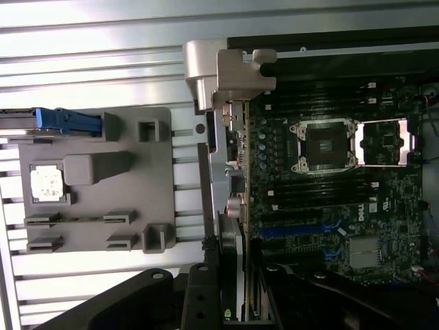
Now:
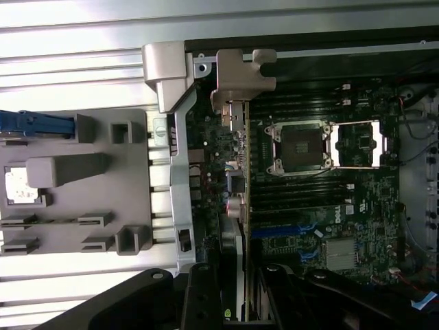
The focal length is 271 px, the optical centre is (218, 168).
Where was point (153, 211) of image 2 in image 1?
[176, 209]
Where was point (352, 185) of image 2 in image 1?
[377, 184]
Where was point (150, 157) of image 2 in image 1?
[174, 156]
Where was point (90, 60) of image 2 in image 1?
[115, 58]
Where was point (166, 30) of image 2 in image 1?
[191, 28]
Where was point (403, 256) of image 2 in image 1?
[426, 254]
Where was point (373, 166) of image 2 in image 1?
[400, 164]
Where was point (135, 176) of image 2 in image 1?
[159, 174]
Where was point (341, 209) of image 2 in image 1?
[364, 207]
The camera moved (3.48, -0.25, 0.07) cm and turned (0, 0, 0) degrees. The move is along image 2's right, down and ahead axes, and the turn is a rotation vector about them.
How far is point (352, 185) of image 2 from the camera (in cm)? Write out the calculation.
Match in image 1: (377, 184)
Lens distortion: small
Without the rotation = (377, 184) rotated by (0, 0, 0) degrees = (377, 184)
Shift in x = 377 − 352 = 25 px
Pixels from centre = 377 − 218 = 159 px
Depth = (focal length × move right − pixels from centre × move ahead) ÷ shift = (271 × 3.48 − 159 × 0.07) ÷ 25 = (943.08 − 11.13) ÷ 25 = 931.95 ÷ 25 = 37.3 cm
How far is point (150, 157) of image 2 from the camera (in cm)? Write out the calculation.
Match in image 1: (174, 156)
Lens distortion: small
Without the rotation = (174, 156) rotated by (0, 0, 0) degrees = (174, 156)
Shift in x = 174 − 150 = 24 px
Pixels from centre = 174 − 218 = -44 px
Depth = (focal length × move right − pixels from centre × move ahead) ÷ shift = (271 × 3.48 − (-44) × 0.07) ÷ 24 = (943.08 − (-3.08)) ÷ 24 = 946.16 ÷ 24 = 39.4 cm
